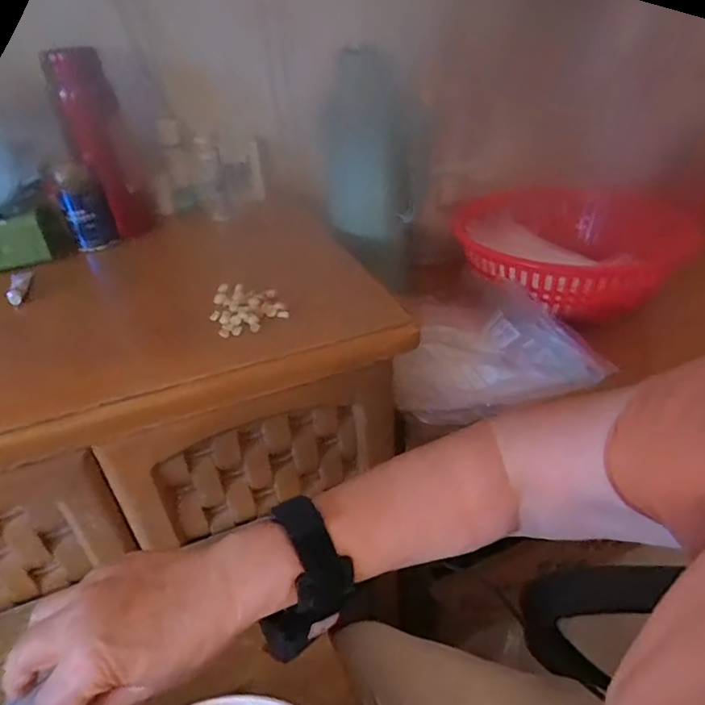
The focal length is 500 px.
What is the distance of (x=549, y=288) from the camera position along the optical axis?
0.731 meters

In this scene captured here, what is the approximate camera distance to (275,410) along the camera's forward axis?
0.491 meters

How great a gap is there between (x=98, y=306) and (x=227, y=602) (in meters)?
0.625

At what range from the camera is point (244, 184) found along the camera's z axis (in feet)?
2.716

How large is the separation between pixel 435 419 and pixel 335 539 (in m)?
0.313

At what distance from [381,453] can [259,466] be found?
14.6cm

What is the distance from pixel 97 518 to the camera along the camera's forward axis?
47.8 centimetres

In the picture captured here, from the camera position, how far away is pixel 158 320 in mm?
782

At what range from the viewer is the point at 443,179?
3.568ft

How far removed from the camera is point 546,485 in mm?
307

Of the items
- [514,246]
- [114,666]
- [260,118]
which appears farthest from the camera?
[514,246]

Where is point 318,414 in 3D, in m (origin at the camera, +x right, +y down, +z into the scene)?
(-0.036, 0.064, 0.519)

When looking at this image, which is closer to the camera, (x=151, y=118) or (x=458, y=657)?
(x=458, y=657)

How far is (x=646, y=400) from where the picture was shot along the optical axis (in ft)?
0.856

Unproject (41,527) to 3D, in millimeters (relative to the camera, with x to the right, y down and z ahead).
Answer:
(-289, 163, 465)

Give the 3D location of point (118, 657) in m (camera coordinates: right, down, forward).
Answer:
(-0.120, 0.157, 0.257)

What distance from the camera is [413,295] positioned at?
2.765ft

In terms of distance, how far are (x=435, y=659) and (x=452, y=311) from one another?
48.1 centimetres

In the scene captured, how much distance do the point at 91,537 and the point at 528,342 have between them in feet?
1.851

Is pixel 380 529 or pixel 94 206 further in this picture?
pixel 94 206

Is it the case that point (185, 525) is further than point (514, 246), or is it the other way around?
point (514, 246)

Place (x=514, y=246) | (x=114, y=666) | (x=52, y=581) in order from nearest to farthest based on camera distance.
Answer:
(x=114, y=666) < (x=52, y=581) < (x=514, y=246)

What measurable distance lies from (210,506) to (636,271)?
636mm
